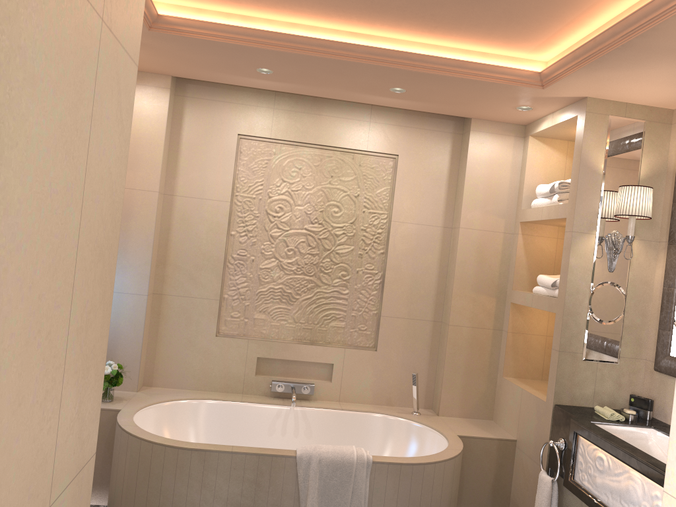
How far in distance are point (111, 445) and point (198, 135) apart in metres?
1.93

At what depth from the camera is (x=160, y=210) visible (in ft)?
12.1

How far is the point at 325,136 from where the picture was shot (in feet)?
12.7

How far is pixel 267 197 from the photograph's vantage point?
3.85m

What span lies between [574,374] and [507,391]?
0.64m

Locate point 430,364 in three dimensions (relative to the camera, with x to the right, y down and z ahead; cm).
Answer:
(62, 75, 397)

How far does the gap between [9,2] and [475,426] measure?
3609mm

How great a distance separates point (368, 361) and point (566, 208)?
1.59m

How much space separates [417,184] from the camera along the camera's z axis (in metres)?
3.94

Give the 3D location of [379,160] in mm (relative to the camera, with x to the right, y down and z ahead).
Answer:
(277, -623, 3933)

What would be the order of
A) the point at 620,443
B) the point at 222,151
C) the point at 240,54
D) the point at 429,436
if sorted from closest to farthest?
the point at 620,443 < the point at 240,54 < the point at 429,436 < the point at 222,151

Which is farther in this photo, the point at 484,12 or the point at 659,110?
the point at 659,110

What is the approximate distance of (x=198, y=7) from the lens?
113 inches

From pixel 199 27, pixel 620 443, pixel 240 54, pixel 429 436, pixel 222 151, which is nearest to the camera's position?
pixel 620 443

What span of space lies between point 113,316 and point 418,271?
197 centimetres

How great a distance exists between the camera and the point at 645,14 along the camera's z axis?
7.19ft

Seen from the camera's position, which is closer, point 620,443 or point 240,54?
point 620,443

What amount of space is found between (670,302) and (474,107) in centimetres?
154

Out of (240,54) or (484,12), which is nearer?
(484,12)

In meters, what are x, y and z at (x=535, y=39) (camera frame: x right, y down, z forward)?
(0.94, -1.02, 2.80)

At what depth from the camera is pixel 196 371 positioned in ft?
12.4

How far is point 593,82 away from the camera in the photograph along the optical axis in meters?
2.87

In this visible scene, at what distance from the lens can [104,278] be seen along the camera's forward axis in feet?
2.94
